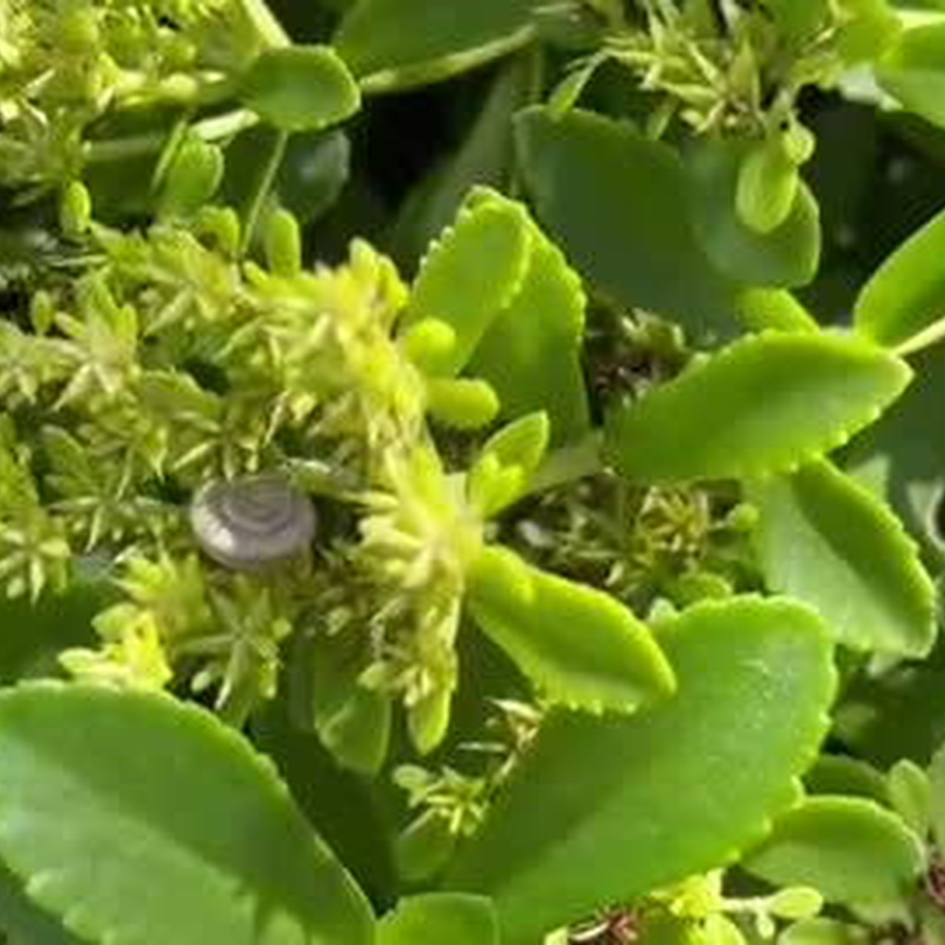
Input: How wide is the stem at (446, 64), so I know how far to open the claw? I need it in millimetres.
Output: 2 millimetres
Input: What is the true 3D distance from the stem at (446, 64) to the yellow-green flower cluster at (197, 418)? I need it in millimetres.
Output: 59 millimetres
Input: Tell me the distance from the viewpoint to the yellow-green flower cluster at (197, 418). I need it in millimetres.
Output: 372 millimetres
